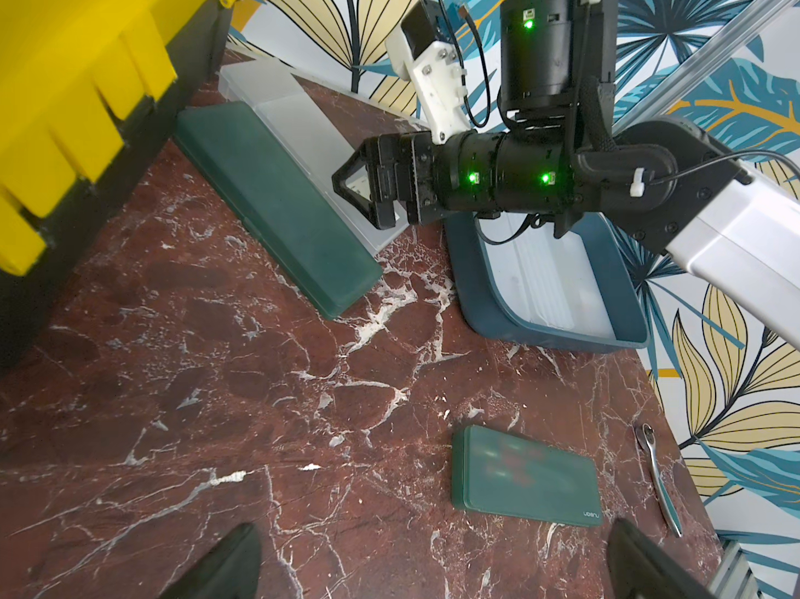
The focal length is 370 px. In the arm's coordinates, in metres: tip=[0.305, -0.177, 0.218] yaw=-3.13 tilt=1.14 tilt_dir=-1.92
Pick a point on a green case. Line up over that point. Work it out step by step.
Green case: pixel (223, 138)
Going straight down, the gripper lands at: (240, 554)
Offset right in the image ≈ -0.093 m
Offset up in the image ≈ 0.283 m
Image right, in the arm's axes = (cos(yaw), sin(yaw)) = (cos(-3.13), sin(-3.13)) = (-1.000, -0.012)
Image up, in the arm's axes = (-sin(yaw), cos(yaw)) = (0.012, -1.000)
Move = offset right · image right + offset up · image up = -0.093 · (-1.000, -0.012) + 0.283 · (0.012, -1.000) = (0.096, -0.282) m
New position = tip + move = (0.305, -0.177) + (0.096, -0.282) = (0.401, -0.459) m
Length of the move = √(0.096² + (-0.282)²) = 0.298 m
Lined up already (within 0.02 m)? 0.298 ≥ 0.02, so no
